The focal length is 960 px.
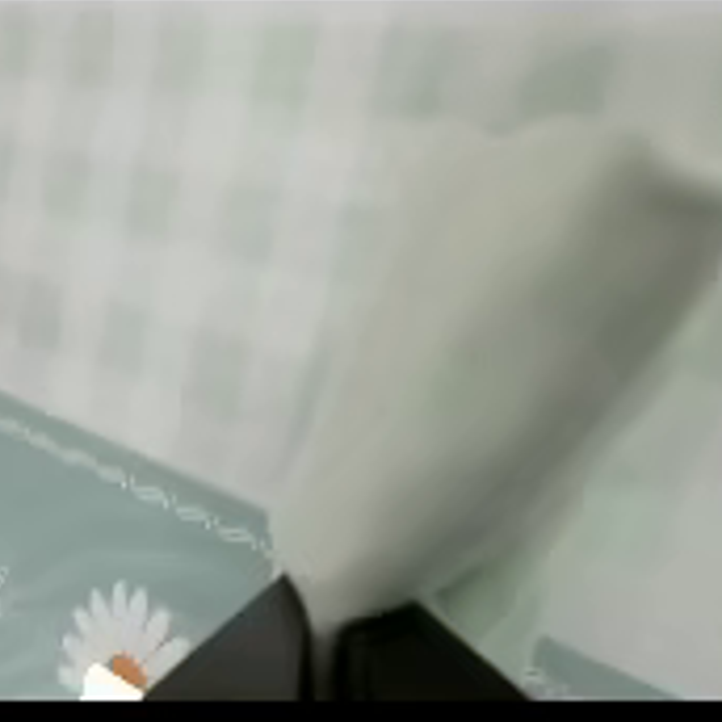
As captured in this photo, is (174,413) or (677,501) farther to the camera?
(174,413)

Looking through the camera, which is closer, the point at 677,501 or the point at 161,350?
the point at 677,501

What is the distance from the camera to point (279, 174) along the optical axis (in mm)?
487

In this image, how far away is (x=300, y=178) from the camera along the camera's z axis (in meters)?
0.479

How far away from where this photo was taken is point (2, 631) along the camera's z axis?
626 millimetres

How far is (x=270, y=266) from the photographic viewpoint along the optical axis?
1.611 feet

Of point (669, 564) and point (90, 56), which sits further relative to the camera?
point (90, 56)

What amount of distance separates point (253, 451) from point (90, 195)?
0.646 feet

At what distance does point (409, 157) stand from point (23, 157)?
29.7 cm

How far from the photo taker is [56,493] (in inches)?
23.40

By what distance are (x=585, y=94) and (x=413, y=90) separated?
0.083m

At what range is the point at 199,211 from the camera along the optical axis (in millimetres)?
521

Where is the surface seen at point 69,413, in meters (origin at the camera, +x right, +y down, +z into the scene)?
(-0.181, 0.032, 0.589)

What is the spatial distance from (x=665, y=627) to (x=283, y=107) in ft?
0.985

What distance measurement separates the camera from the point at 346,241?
0.462m

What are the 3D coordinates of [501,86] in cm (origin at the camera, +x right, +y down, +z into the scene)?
(5.9, -11.6, 41.4)

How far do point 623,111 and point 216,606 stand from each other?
1.041 ft

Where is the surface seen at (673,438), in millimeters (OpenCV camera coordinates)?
(119, 30, 370)

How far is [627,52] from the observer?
38.1 cm

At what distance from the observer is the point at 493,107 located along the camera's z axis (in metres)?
0.416

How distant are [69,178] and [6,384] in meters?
0.144
